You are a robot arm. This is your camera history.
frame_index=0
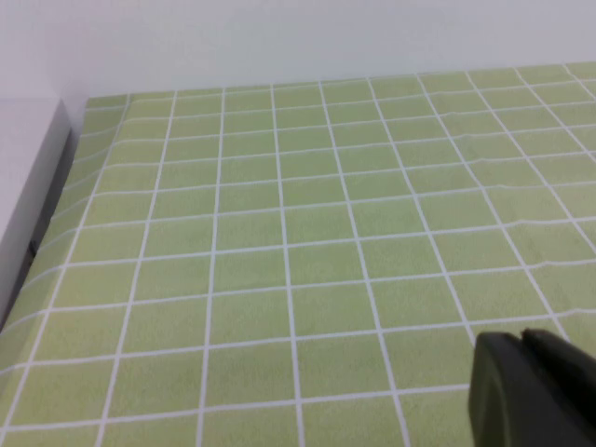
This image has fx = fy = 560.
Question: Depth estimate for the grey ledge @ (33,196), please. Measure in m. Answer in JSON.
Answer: {"answer_m": 0.518}

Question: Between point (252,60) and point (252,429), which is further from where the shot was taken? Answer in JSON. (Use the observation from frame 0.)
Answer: {"answer": "point (252,60)"}

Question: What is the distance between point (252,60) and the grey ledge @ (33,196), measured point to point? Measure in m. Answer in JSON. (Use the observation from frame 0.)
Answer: {"answer_m": 0.266}

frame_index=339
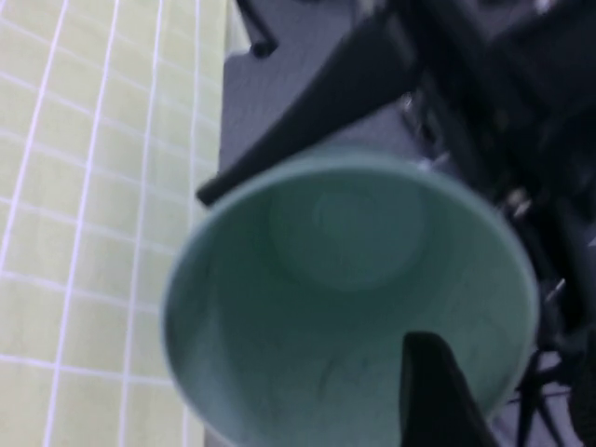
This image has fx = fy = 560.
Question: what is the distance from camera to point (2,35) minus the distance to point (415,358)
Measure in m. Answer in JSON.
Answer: {"answer_m": 0.253}

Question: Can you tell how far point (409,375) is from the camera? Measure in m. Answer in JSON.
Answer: {"answer_m": 0.094}

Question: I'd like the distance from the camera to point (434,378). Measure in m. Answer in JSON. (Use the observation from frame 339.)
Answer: {"answer_m": 0.091}

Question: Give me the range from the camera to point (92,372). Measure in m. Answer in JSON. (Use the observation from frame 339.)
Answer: {"answer_m": 0.282}

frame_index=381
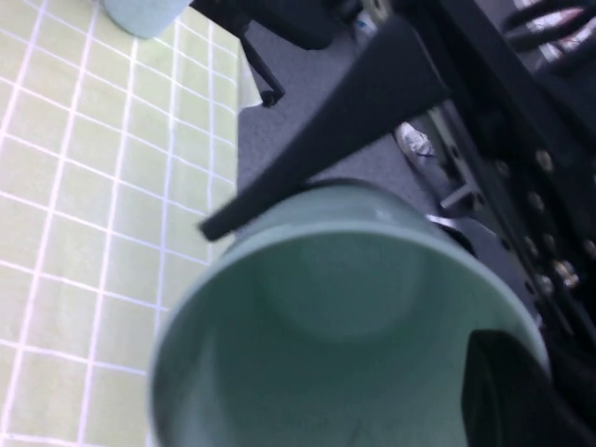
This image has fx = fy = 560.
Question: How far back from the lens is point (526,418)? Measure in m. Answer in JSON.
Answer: {"answer_m": 0.080}

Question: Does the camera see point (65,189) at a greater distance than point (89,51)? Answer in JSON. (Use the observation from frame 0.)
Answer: {"answer": false}

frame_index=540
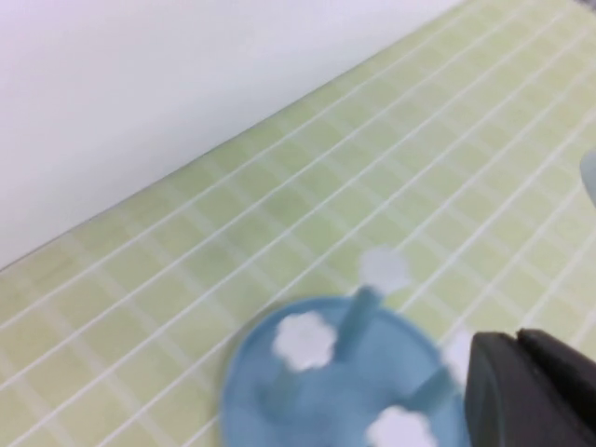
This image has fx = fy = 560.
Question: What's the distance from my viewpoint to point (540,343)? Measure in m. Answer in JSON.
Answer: {"answer_m": 0.106}

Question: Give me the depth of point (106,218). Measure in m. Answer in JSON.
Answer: {"answer_m": 0.580}

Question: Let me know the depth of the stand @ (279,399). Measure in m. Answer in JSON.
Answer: {"answer_m": 0.454}

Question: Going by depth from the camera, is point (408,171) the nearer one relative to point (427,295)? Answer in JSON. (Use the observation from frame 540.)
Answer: {"answer": false}

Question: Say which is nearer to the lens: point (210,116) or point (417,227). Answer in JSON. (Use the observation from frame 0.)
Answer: {"answer": "point (417,227)"}

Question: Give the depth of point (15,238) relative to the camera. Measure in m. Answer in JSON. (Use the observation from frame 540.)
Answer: {"answer_m": 0.509}

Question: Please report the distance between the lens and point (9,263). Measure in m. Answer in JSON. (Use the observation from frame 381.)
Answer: {"answer_m": 0.343}

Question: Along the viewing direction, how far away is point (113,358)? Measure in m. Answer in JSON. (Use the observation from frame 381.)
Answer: {"answer_m": 0.357}

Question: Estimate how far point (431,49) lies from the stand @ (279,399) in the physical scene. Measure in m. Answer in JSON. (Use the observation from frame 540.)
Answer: {"answer_m": 0.578}

